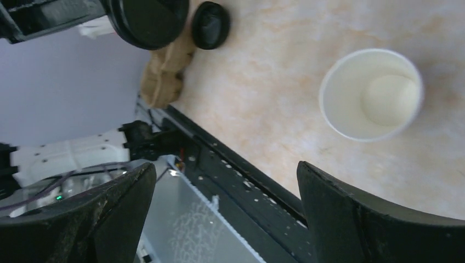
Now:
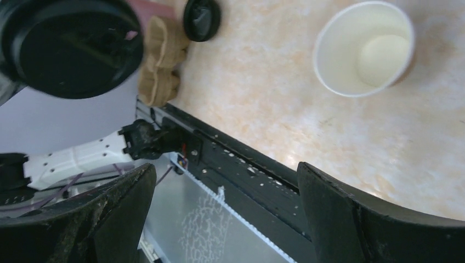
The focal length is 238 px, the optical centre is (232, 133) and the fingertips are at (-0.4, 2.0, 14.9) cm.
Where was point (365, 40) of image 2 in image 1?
[374, 77]
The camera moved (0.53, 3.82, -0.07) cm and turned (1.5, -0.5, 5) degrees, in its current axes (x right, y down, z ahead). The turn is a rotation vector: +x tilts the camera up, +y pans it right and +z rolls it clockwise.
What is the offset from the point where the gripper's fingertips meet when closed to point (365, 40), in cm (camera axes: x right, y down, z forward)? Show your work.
Match in image 1: (374, 77)
Lens distortion: small
Corrected for the turn = (374, 77) rotated by (-1.5, 0.5, -5) degrees = (371, 71)
Shift in y = 71 - 40 = 31 px
Pixels from centre = 71 - 133 = -62 px
Depth = (focal length * move down - pixels from centre * move ahead) / shift = (238 * 3.82 - (-62) * (-0.07)) / 31 = (909.16 - 4.34) / 31 = 904.82 / 31 = 29.2 cm
Right of the camera ~ 16.5 cm
Down from the camera ~ -11.6 cm
Offset = (right, down, depth) - fingertips = (16.5, -11.6, 29.2) - (-0.4, 2.0, 14.9) = (16.9, -13.6, 14.3) cm
Is that point where the fingertips would close? no
